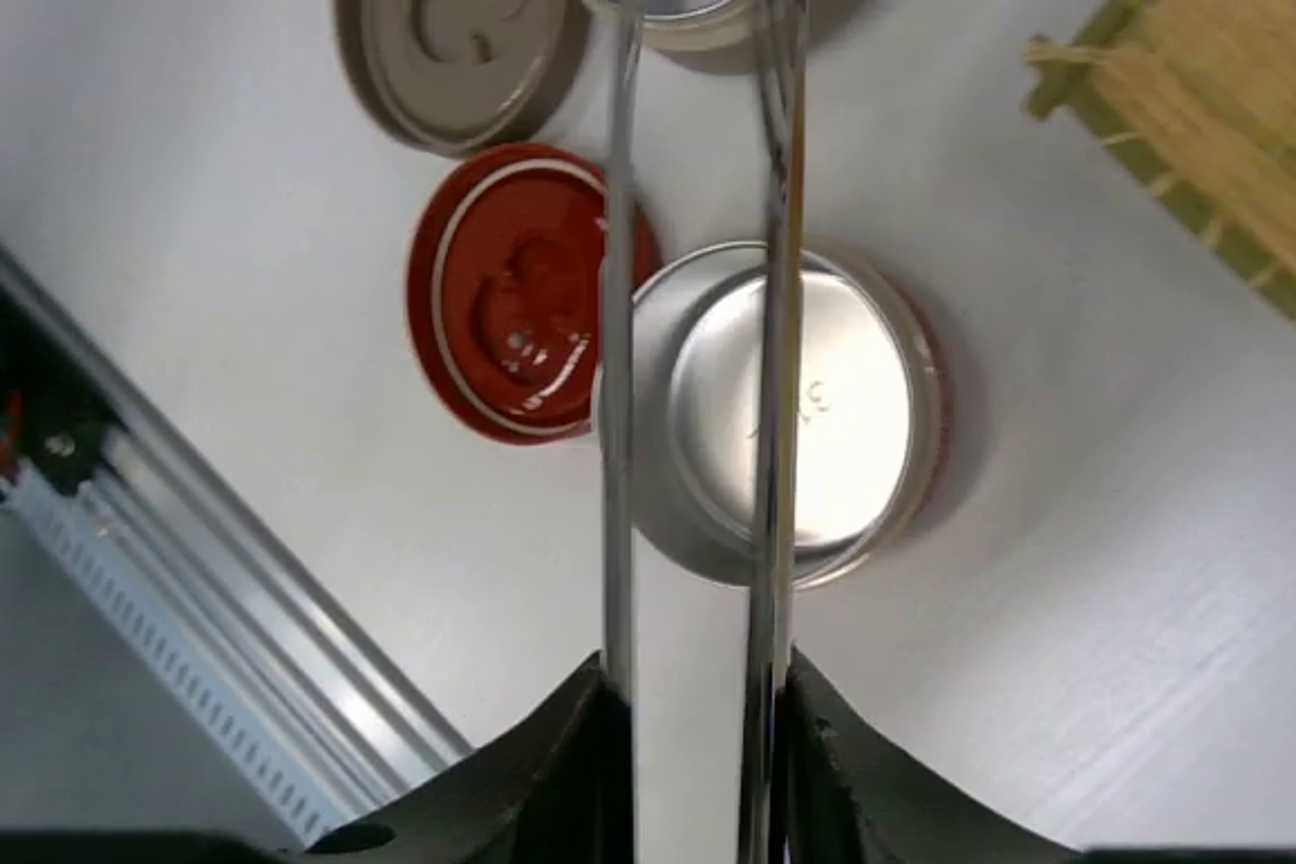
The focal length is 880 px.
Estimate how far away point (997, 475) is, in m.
0.298
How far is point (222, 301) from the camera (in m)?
0.443
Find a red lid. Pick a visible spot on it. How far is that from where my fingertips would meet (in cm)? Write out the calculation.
Where the fingertips would meet: pixel (693, 664), depth ≈ 14.9 cm
Red lid: pixel (509, 245), depth ≈ 35.5 cm
Forward = object depth - fingertip depth = 35.5 - 14.9 = 20.6 cm
Right of the fingertips ≈ -8.0 cm
Down from the fingertips ≈ -14.2 cm
Distance = sqrt(forward^2 + right^2 + down^2) = sqrt(20.6^2 + (-8.0)^2 + (-14.2)^2) = 26.3 cm
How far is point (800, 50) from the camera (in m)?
0.287
